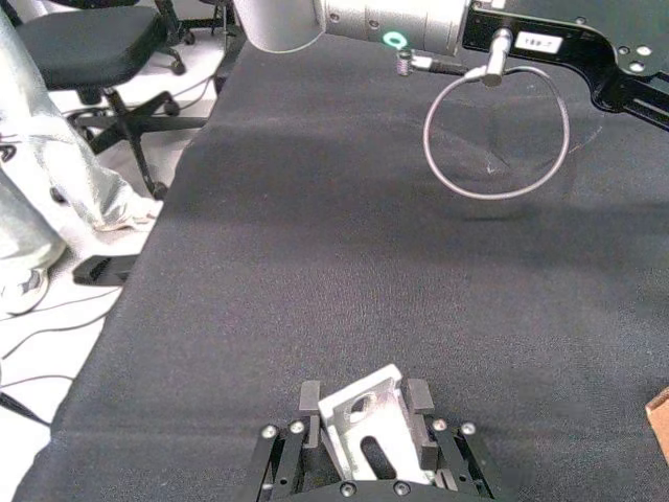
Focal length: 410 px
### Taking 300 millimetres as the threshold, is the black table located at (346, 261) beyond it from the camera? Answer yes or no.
no

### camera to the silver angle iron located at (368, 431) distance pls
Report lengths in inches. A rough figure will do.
7 inches.

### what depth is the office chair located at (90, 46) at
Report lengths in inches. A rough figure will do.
About 46 inches.

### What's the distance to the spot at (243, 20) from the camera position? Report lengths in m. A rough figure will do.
Its depth is about 0.25 metres.

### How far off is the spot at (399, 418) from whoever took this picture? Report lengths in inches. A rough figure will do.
Estimated at 7 inches.

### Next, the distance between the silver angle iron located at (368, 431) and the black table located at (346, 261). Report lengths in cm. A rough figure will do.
It's about 10 centimetres.

